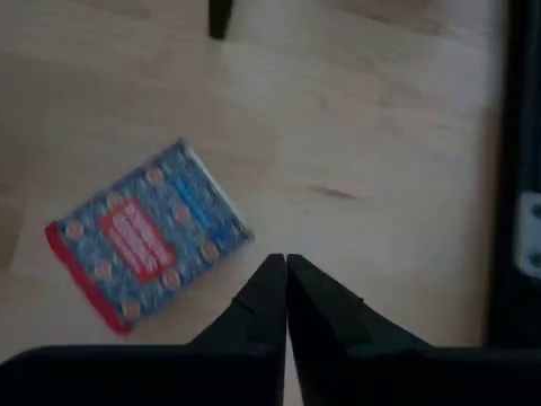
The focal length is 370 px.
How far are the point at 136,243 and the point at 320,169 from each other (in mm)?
126

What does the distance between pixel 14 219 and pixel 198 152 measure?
11.5 centimetres

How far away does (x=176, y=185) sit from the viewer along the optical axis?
177 mm

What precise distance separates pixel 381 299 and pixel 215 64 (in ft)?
0.609

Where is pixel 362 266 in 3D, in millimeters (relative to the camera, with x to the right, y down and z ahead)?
(58, 41, 237)

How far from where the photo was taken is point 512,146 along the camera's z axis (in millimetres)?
258

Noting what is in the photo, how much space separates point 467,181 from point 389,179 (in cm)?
5.7

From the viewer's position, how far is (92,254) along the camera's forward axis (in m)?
0.165

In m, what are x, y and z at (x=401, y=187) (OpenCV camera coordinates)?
(0.087, -0.010, 0.249)

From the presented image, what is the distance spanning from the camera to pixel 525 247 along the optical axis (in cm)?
23.2

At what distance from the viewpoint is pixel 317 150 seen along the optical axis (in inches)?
9.55

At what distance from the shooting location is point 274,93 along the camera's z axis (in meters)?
0.243

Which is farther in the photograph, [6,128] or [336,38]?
[336,38]

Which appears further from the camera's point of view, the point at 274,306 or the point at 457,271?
the point at 457,271

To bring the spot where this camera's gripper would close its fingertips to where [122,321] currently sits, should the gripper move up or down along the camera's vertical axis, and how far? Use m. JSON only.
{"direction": "down", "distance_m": 0.036}

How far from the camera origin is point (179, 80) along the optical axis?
0.233 meters

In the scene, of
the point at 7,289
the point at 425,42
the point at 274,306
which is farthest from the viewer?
the point at 425,42

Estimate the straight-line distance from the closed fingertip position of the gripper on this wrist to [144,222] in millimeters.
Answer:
90

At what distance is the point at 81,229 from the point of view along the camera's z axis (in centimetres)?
16.6

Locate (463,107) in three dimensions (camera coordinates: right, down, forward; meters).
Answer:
(0.137, -0.068, 0.267)

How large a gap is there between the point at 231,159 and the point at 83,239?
10.1cm

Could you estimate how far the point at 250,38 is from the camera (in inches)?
9.68

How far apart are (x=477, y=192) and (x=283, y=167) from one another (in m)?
0.136

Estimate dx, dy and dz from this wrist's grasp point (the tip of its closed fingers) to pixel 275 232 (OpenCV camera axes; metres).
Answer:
(-0.002, 0.000, 0.120)

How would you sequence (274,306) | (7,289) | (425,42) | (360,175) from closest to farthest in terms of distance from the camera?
(274,306) < (7,289) < (360,175) < (425,42)

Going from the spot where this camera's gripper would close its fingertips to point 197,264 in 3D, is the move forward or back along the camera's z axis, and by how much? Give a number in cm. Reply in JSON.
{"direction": "forward", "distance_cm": 6.5}
